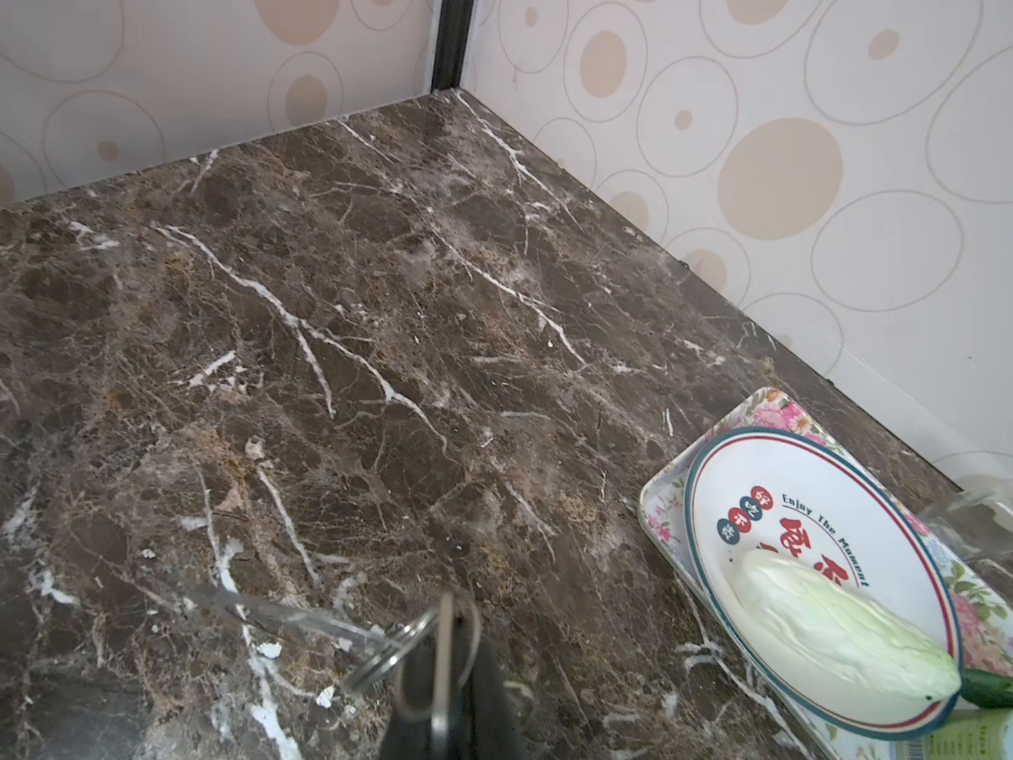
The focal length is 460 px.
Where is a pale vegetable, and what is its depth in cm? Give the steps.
Location: (847, 635)
Opposite edges: (819, 668), (861, 596)
Size in pixels = sqrt((861 - 819)^2 + (668 - 596)^2) = 83 px
Real size: about 4.9 cm
Distance = focal length * real size / size in pixels = 460 * 4.9 / 83 = 27.2 cm
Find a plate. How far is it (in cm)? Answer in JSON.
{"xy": [778, 494], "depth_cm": 36.6}
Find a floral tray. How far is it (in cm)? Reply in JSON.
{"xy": [847, 747], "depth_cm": 28.6}
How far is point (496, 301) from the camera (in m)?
0.430
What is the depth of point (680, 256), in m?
0.551
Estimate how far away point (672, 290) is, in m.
0.489
